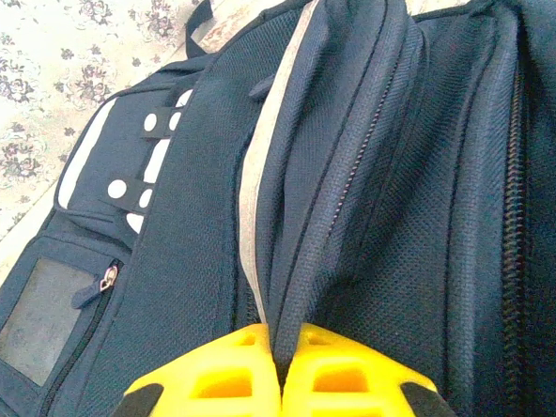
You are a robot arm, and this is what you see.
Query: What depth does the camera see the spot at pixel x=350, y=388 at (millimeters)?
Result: 72 mm
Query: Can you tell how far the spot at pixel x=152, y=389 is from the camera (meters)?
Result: 0.062 m
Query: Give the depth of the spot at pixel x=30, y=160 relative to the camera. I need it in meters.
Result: 0.396 m
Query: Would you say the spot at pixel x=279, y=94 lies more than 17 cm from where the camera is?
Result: No
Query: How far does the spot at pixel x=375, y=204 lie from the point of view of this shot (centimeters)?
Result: 9.1 cm
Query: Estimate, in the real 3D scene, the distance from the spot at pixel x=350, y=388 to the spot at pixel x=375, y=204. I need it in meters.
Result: 0.042 m
